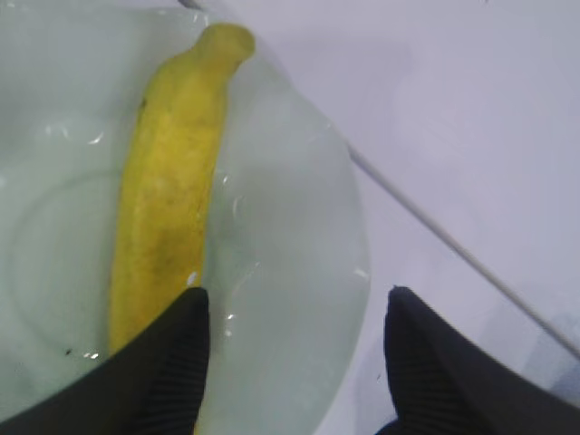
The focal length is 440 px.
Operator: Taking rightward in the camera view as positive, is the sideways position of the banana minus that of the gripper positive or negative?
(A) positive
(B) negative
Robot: (B) negative
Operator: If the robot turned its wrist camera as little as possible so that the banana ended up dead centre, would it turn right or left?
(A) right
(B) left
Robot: (B) left
